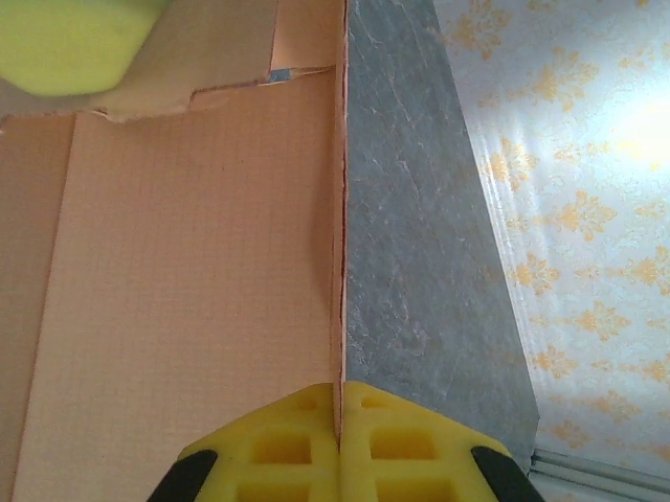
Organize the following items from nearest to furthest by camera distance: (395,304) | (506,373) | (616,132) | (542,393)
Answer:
(395,304)
(616,132)
(506,373)
(542,393)

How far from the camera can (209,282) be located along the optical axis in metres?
0.13

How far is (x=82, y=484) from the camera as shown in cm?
12.4

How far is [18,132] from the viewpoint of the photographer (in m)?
0.13

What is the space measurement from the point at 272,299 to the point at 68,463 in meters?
0.08

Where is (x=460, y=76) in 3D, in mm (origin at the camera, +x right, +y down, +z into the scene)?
(125, -177, 421)

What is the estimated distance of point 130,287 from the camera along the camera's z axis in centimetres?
13.0

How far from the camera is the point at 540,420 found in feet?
2.03

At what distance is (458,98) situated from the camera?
43.0cm

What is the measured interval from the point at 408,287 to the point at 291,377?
0.738ft

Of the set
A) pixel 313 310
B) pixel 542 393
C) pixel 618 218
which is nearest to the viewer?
pixel 313 310

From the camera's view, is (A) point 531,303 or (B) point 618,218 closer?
(B) point 618,218

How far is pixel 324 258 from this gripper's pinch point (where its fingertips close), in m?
0.04

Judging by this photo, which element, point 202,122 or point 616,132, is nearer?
point 202,122

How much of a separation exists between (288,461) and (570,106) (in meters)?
0.42

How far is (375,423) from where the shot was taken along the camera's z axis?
71 millimetres

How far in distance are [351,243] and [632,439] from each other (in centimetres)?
54.5

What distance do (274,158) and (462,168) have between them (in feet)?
1.11

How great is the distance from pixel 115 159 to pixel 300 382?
95 millimetres

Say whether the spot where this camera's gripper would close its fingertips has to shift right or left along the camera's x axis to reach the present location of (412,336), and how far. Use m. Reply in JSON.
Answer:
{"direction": "right", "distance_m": 0.059}

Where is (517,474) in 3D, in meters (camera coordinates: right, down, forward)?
(0.025, 0.032, 0.056)

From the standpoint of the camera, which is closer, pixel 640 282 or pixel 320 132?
pixel 320 132

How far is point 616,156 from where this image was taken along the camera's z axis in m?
0.39

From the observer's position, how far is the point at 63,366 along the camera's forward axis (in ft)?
0.43

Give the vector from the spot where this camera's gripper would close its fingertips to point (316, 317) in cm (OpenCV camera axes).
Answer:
(-0.7, -1.5, 2.4)

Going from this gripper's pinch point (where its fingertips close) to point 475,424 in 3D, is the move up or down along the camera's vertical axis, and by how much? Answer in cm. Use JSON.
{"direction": "down", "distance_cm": 14.7}

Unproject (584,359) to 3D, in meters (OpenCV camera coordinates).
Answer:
(0.316, 0.144, 0.523)
